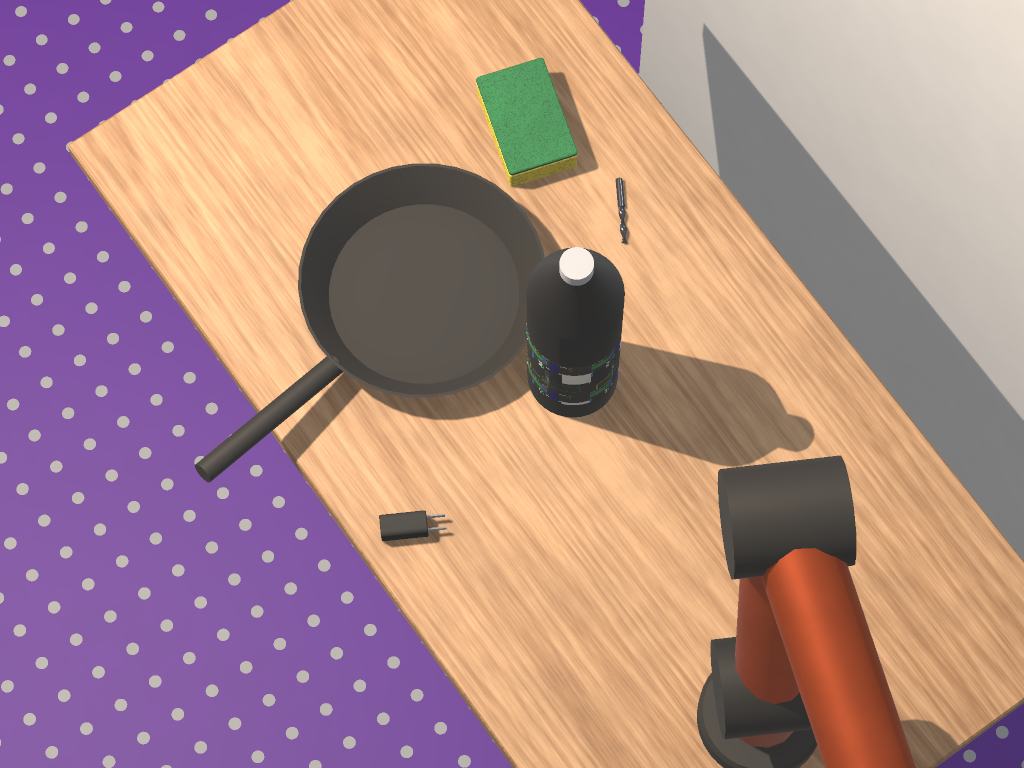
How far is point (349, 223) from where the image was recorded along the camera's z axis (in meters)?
2.917

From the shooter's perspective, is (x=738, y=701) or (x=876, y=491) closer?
(x=738, y=701)

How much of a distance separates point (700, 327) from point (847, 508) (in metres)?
0.587

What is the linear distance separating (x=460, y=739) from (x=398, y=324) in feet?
2.980

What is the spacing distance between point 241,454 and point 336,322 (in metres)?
0.180

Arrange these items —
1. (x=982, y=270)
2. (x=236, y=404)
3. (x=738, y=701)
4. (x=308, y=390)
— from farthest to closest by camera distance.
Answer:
(x=236, y=404)
(x=982, y=270)
(x=308, y=390)
(x=738, y=701)

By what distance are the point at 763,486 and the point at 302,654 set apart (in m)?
1.444

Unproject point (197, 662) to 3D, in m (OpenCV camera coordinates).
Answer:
(-0.389, 0.345, 3.691)

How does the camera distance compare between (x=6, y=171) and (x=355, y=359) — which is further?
(x=6, y=171)

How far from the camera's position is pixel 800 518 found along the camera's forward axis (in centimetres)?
233.7

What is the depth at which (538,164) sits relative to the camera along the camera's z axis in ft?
9.554

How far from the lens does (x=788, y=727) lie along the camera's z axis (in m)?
2.610

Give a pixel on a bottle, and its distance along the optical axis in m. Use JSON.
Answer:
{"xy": [574, 331], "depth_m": 2.643}

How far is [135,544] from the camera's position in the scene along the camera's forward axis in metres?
3.738

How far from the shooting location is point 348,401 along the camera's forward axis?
287.8 centimetres

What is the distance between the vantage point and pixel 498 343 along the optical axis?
289.1 centimetres

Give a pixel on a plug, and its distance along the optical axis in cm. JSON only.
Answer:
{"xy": [406, 525], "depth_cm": 281.6}

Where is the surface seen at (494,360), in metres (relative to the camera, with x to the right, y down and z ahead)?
(-0.017, -0.023, 2.871)

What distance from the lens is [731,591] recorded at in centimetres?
281.8
